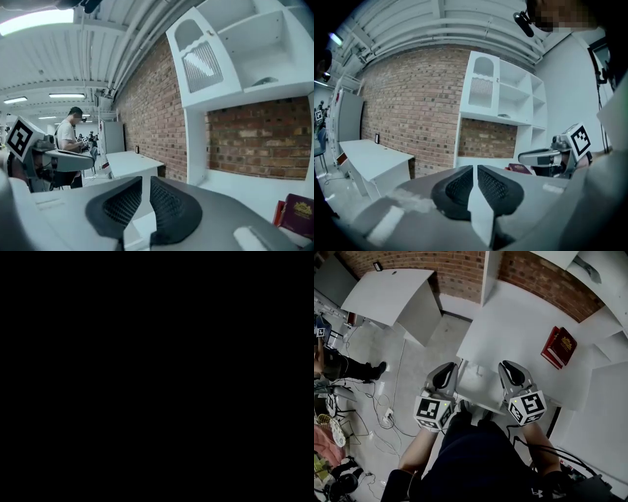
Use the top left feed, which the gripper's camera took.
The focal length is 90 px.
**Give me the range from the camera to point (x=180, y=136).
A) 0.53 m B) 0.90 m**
B

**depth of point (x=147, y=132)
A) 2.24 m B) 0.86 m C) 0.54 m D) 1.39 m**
D

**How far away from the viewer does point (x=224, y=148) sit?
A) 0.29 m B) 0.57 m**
B

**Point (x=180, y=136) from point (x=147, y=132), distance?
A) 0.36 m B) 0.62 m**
B

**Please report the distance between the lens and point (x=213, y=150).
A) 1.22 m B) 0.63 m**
B

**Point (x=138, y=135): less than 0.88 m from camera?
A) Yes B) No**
B

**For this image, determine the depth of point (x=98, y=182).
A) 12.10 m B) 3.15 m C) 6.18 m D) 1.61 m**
D

